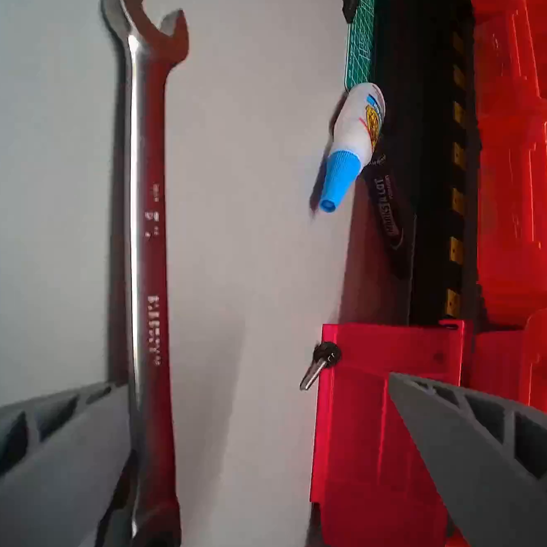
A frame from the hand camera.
Operator: The small glue bottle at pixel column 355, row 139 width?
Robot: A grasp on the small glue bottle at pixel column 355, row 139 requires a jaw opening of about 2.7 centimeters.
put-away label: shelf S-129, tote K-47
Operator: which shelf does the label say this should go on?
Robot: it should go on shelf S-129.
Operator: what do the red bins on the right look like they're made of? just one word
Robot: plastic
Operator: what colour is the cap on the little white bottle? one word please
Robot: blue
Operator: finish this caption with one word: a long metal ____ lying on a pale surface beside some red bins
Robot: wrench
